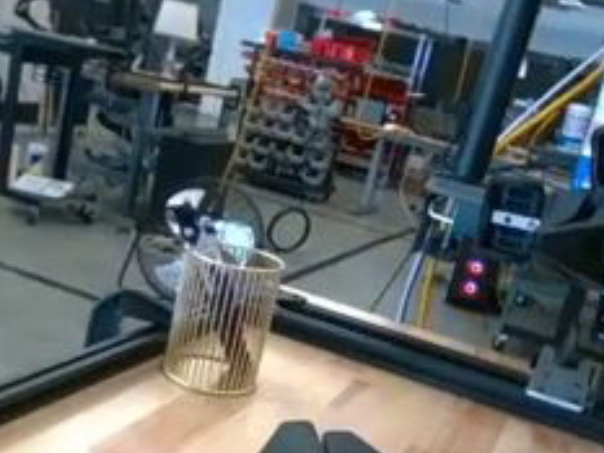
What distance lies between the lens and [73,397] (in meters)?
0.428

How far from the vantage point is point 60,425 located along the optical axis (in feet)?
1.305

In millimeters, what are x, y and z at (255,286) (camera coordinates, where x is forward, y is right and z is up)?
(495, -28, -36)

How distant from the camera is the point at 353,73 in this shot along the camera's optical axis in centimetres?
381.6

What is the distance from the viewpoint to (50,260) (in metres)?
2.647

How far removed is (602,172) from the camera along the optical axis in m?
0.536

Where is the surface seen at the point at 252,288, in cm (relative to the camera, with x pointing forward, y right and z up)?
(49.3, -3.0, -3.7)

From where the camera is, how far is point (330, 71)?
3.805m

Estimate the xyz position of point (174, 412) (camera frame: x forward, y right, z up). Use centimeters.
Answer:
(43.4, -6.8, -9.9)

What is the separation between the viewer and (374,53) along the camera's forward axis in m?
3.844

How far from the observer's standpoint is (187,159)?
3289 mm

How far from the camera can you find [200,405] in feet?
1.478
